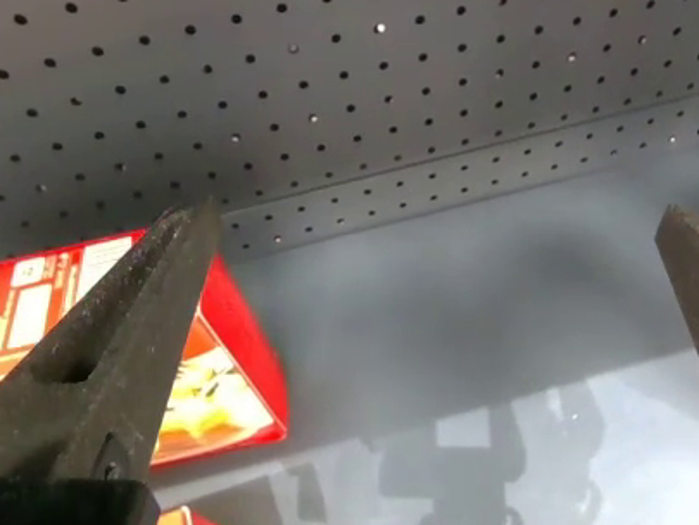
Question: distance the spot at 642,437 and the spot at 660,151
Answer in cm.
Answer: Roughly 24.3 centimeters.

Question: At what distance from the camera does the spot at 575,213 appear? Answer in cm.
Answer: Around 42.1 centimeters.

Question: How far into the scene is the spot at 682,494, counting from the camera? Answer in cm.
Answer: It's about 29.6 centimeters away.

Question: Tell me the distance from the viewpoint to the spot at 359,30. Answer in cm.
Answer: Close to 32.8 centimeters.

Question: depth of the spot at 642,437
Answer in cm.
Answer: I'd say 31.7 centimeters.

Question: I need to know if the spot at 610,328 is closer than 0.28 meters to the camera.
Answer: no

